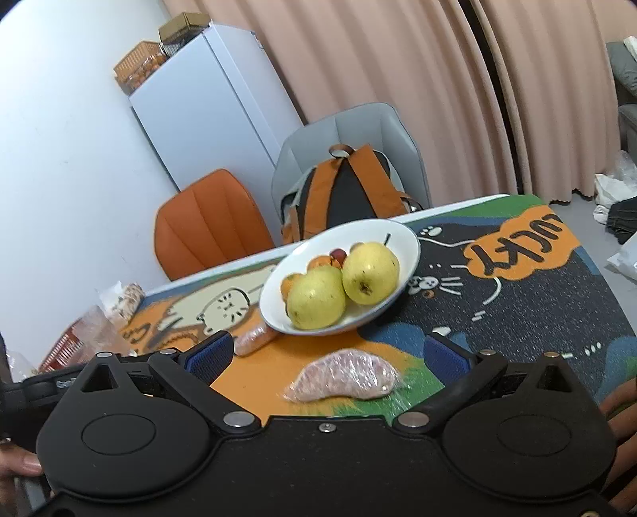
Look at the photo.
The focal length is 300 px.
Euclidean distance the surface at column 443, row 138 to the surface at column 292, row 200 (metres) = 0.919
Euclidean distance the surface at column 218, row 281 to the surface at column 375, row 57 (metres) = 1.226
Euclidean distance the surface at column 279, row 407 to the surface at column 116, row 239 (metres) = 1.017
